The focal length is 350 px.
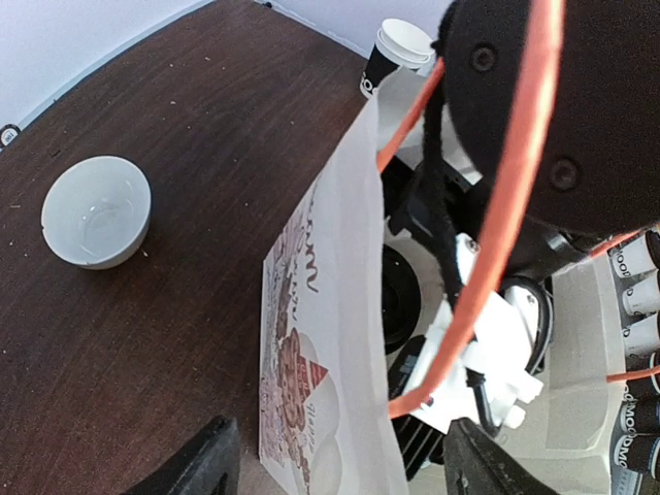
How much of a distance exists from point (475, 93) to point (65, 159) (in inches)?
18.40

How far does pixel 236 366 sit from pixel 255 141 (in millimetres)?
280

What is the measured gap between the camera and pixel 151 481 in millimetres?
56

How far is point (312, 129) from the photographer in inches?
18.40

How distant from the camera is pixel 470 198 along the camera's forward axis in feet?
0.489

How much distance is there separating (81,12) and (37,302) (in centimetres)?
40.6

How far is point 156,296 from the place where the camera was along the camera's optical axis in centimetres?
32.1

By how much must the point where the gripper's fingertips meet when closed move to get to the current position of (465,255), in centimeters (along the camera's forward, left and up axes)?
(4.3, -5.1, 5.4)

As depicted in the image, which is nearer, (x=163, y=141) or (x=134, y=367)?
(x=134, y=367)

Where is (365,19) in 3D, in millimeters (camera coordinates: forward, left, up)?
(571, -52, 468)

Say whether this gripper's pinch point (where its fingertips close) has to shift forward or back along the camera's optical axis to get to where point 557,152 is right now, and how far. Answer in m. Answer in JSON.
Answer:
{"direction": "back", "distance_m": 0.041}

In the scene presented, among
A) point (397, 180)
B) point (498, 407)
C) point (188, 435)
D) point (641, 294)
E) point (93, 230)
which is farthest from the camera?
point (641, 294)

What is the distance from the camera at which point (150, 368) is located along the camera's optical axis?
0.294 m

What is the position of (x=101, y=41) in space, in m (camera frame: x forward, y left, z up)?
(0.391, 0.380, 0.345)

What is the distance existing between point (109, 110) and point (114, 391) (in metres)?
0.358

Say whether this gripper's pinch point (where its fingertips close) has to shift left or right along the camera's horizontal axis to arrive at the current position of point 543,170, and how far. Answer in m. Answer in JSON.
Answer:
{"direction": "right", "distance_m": 0.036}

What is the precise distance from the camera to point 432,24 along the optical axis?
20.59 inches

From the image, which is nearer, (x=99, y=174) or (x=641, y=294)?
(x=99, y=174)

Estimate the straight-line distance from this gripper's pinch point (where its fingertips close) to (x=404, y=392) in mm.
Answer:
29

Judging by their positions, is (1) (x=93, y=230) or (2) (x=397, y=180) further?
(1) (x=93, y=230)

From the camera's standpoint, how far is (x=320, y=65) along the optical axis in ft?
1.735

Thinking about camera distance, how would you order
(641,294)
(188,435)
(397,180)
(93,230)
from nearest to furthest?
(397,180) → (188,435) → (93,230) → (641,294)

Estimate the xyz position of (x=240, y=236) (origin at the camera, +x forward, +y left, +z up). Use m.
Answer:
(0.375, 0.109, 0.024)

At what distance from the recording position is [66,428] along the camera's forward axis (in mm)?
239

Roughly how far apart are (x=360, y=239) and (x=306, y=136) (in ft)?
1.260

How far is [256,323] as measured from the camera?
347 mm

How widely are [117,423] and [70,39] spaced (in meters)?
0.515
